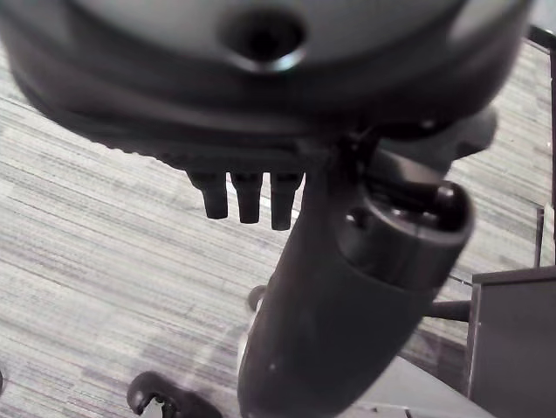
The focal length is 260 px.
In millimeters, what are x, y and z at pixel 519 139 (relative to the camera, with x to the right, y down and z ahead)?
(744, -213, 806)

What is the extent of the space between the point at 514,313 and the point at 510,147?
662 mm

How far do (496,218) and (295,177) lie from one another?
87.9 centimetres

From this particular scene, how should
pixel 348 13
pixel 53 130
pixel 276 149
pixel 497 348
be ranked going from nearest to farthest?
pixel 348 13
pixel 276 149
pixel 497 348
pixel 53 130

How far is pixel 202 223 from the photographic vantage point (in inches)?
23.84

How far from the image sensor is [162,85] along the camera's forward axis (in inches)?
1.96

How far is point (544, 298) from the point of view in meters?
0.325

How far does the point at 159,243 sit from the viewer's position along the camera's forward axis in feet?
1.912

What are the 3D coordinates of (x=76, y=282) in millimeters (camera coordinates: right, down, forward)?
(-418, 152, 544)

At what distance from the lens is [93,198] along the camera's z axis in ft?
1.920

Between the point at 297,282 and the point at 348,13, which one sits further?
the point at 297,282

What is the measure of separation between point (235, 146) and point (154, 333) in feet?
1.986

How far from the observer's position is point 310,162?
7.0 centimetres

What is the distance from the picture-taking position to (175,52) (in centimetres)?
4.6

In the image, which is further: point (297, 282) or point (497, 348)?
point (497, 348)

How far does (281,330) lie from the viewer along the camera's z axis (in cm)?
8.4

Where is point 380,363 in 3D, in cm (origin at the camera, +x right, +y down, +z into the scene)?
(3.0, 4.5, 7.4)

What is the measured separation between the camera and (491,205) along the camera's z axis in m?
0.738

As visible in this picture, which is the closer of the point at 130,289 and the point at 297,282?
the point at 297,282

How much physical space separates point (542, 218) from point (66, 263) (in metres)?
1.236

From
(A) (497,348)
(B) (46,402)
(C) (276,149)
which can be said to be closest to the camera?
(C) (276,149)

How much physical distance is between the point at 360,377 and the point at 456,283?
750 mm
